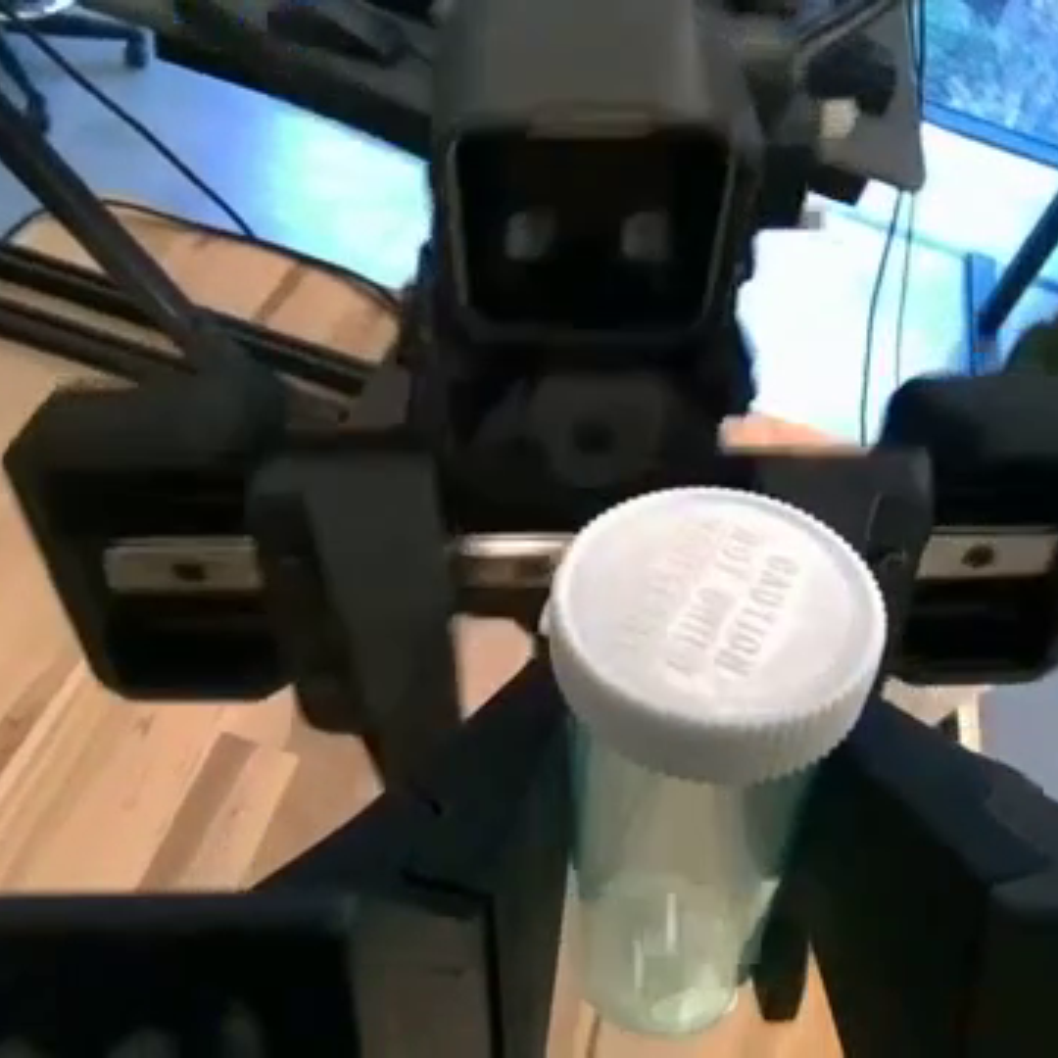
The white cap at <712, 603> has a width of 2.6 centimetres.
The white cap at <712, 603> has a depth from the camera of 7.9 centimetres.
